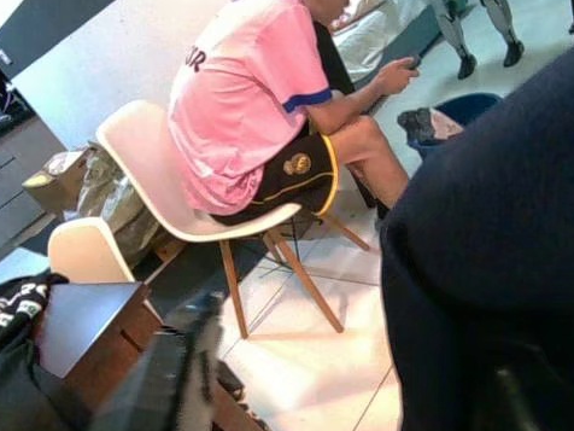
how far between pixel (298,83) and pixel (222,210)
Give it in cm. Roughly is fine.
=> 35 cm.
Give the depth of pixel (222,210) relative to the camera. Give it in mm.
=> 1180 mm.
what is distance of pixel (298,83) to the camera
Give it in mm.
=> 1082 mm.
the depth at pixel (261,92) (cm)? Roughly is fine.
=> 109 cm.
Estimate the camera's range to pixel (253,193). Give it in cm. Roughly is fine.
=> 113 cm.
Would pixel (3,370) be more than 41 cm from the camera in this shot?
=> Yes.
